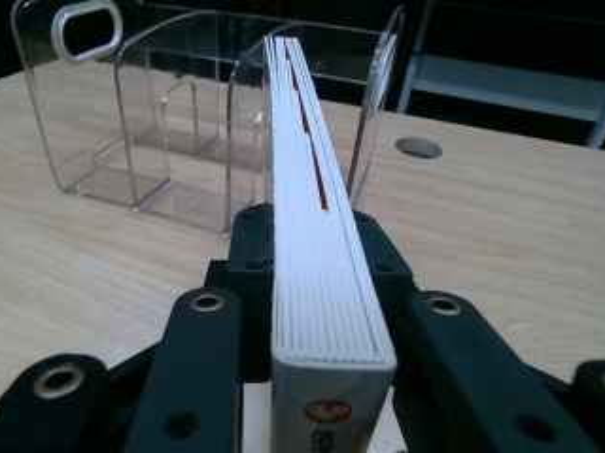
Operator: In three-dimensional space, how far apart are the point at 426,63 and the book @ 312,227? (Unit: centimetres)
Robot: 185cm
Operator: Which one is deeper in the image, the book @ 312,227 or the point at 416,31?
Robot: The point at 416,31
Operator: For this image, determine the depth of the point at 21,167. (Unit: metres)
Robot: 0.36m
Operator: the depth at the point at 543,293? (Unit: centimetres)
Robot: 29cm
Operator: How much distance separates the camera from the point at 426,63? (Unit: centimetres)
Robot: 174cm
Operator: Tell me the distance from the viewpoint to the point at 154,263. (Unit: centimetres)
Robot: 28cm
